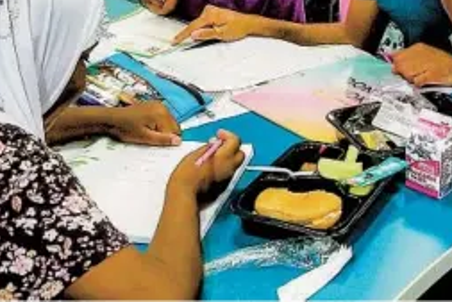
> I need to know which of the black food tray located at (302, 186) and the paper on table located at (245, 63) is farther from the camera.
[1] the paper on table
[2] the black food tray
1
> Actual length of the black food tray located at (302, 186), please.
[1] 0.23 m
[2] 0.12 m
1
